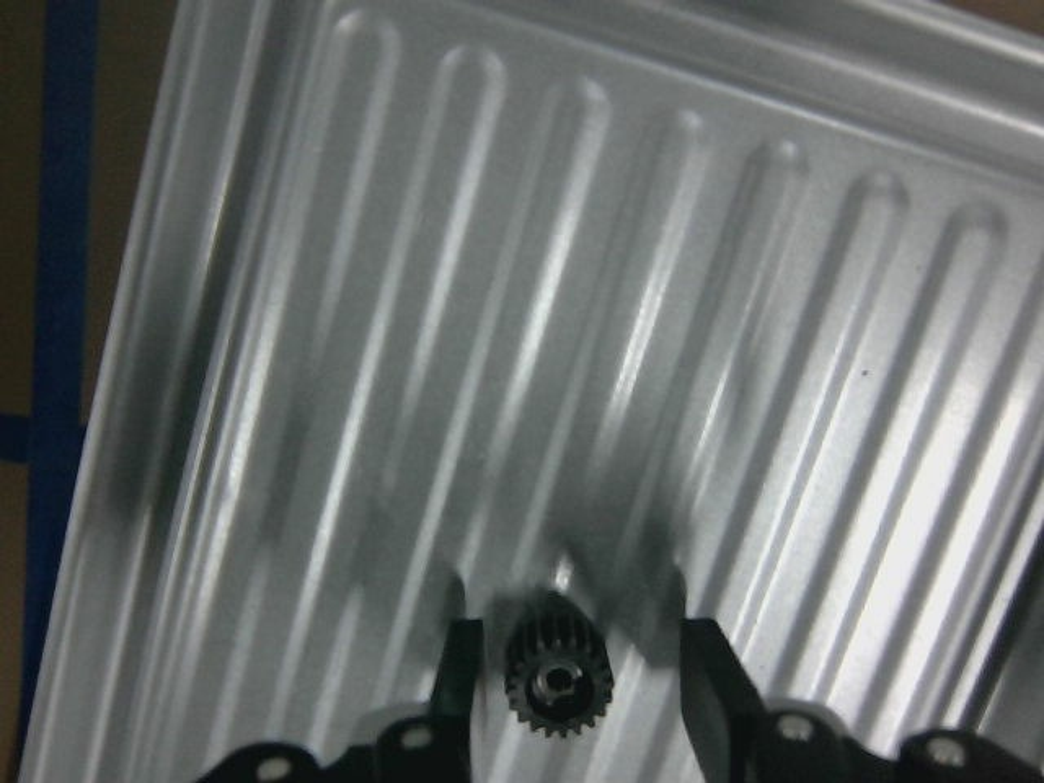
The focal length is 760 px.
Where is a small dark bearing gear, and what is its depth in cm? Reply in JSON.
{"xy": [557, 667], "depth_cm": 14.9}
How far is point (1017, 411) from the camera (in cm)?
15.1
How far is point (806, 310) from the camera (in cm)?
14.9
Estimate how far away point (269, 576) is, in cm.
15.7
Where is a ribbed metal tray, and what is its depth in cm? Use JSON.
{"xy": [643, 302], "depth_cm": 14.8}
